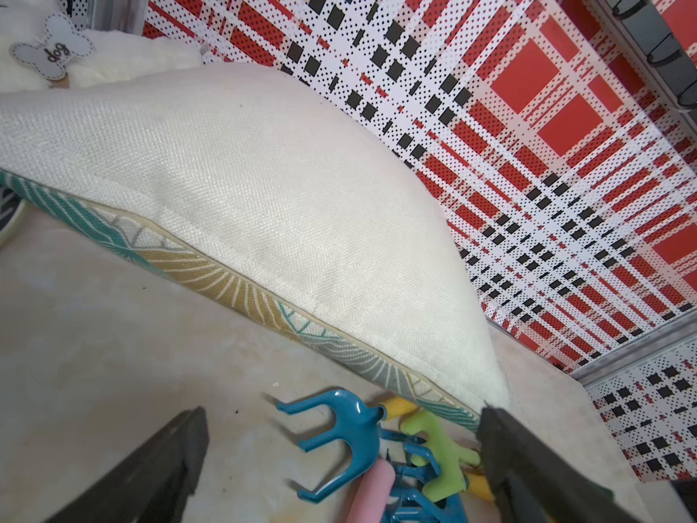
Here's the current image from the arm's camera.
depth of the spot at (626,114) 47.8 centimeters
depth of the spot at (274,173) 19.6 centimeters
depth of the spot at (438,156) 53.4 centimeters
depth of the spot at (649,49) 39.0 centimeters
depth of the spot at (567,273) 66.9 centimeters
